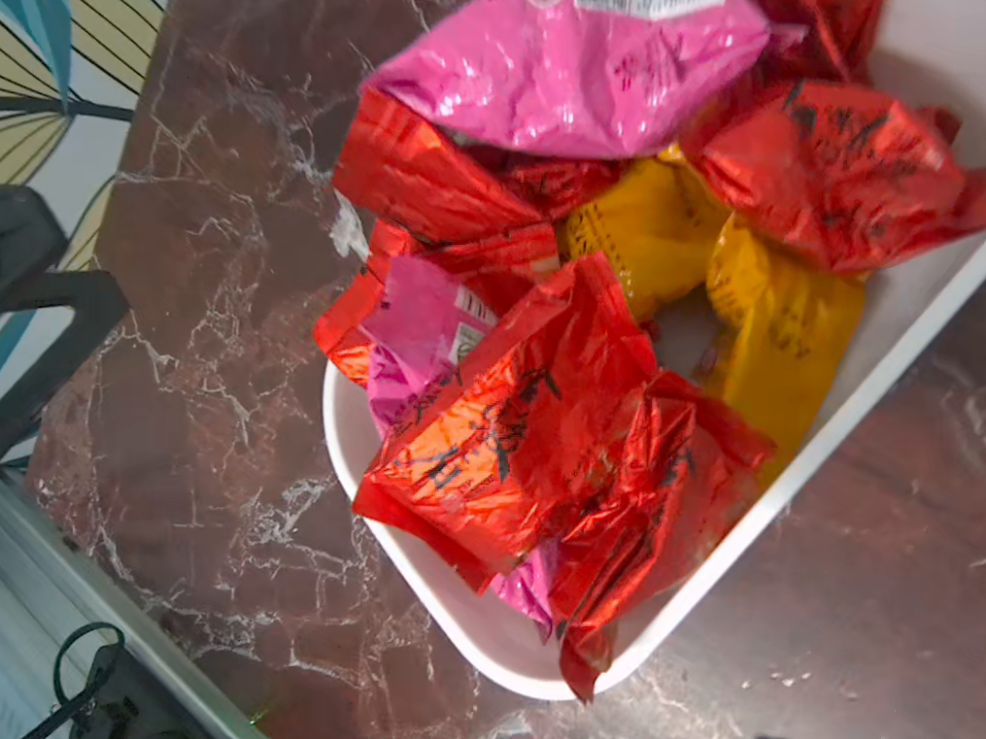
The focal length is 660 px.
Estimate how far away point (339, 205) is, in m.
0.354
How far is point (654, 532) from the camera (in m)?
0.176
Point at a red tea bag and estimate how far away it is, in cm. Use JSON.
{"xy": [650, 532], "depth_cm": 17.8}
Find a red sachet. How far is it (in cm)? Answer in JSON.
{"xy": [837, 172], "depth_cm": 19.3}
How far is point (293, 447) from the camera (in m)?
0.356
